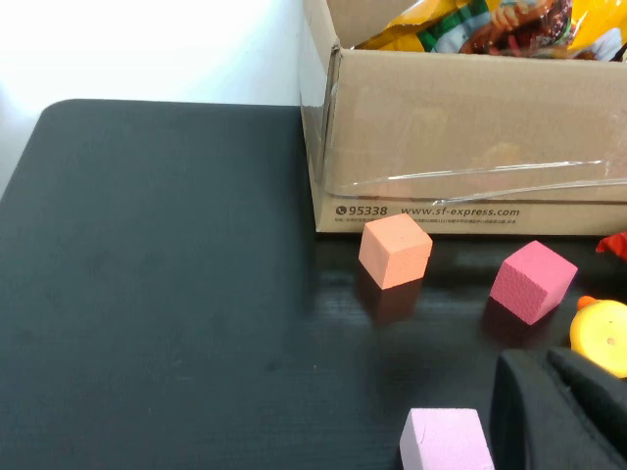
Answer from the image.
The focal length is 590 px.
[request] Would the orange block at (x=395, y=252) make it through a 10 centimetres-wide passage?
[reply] Yes.
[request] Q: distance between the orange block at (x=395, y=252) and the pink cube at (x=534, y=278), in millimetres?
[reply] Approximately 92 millimetres.
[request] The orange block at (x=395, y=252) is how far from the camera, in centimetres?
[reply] Approximately 40.0 centimetres.
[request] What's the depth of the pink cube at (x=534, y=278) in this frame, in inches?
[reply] Approximately 15.4 inches.
